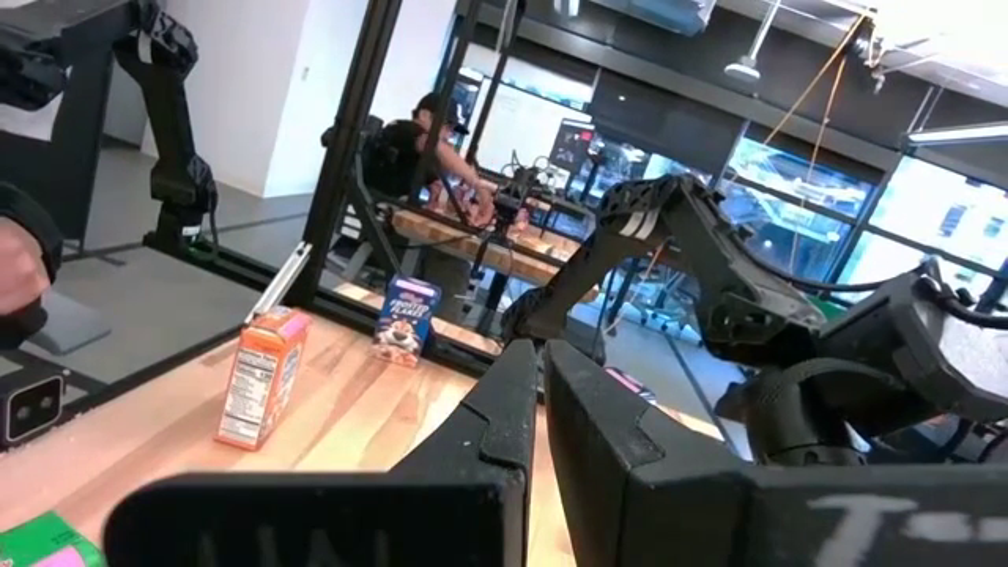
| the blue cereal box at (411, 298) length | 13 cm |
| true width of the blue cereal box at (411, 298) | 7 cm |
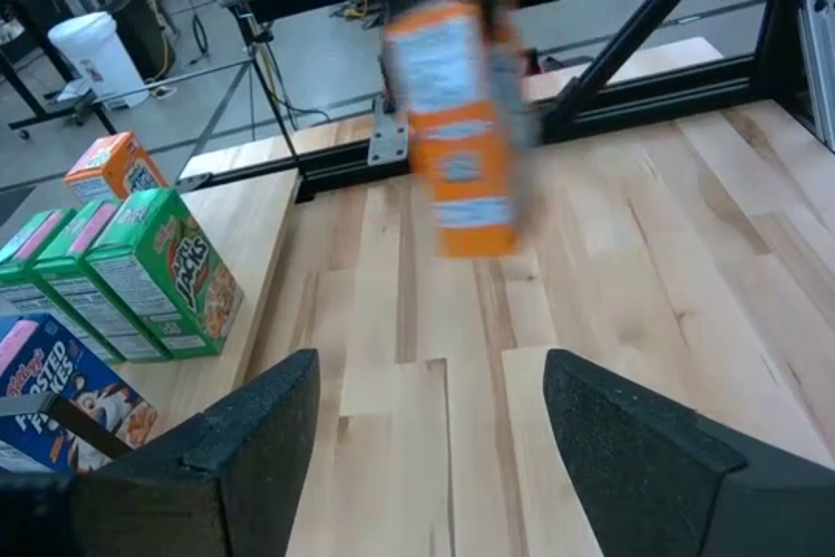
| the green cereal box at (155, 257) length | 13 cm |
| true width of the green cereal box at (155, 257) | 8 cm |
